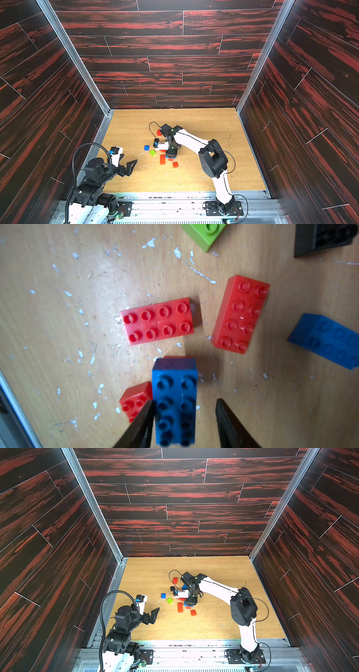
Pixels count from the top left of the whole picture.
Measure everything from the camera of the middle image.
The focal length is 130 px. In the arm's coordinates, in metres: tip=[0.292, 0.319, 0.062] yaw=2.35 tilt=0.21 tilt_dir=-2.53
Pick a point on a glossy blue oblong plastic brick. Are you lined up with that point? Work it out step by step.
Glossy blue oblong plastic brick: at (175, 384)
Spot straight below the gripper: (182, 406)
Offset right in the picture ≈ -0.006 m
Offset up in the picture ≈ 0.020 m
Picture right, in the arm's axes = (cos(yaw), sin(yaw)) = (cos(2.35), sin(2.35)) = (-0.703, 0.711)
Picture up, in the arm's axes = (-sin(yaw), cos(yaw)) = (-0.711, -0.703)
Move = offset right · picture right + offset up · picture up = -0.006 · (-0.703, 0.711) + 0.020 · (-0.711, -0.703) = (-0.010, -0.018) m
Target = tip + move = (0.292, 0.319) + (-0.010, -0.018) = (0.282, 0.301) m
Distance to move = √((-0.010)² + (-0.018)²) = 0.021 m
Lined up (within 0.02 m)? 0.021 ≥ 0.02, so no
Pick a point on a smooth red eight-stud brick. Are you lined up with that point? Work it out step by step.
Smooth red eight-stud brick: at (158, 321)
Spot straight below the gripper: (182, 406)
Offset right in the picture ≈ -0.022 m
Offset up in the picture ≈ 0.056 m
Picture right, in the arm's axes = (cos(yaw), sin(yaw)) = (cos(2.35), sin(2.35)) = (-0.703, 0.711)
Picture up, in the arm's axes = (-sin(yaw), cos(yaw)) = (-0.711, -0.703)
Move = offset right · picture right + offset up · picture up = -0.022 · (-0.703, 0.711) + 0.056 · (-0.711, -0.703) = (-0.024, -0.055) m
Target = tip + move = (0.292, 0.319) + (-0.024, -0.055) = (0.268, 0.264) m
Distance to move = √((-0.024)² + (-0.055)²) = 0.060 m
Lined up (within 0.02 m)? 0.060 ≥ 0.02, so no
